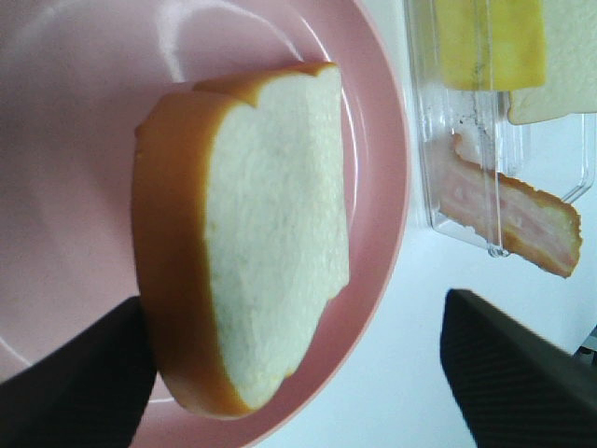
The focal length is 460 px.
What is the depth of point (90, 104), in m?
0.163
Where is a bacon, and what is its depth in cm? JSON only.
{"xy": [539, 226], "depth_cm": 24.1}
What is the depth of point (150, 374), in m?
0.114
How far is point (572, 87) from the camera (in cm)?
30.4
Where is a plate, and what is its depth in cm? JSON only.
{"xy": [88, 65], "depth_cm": 16.0}
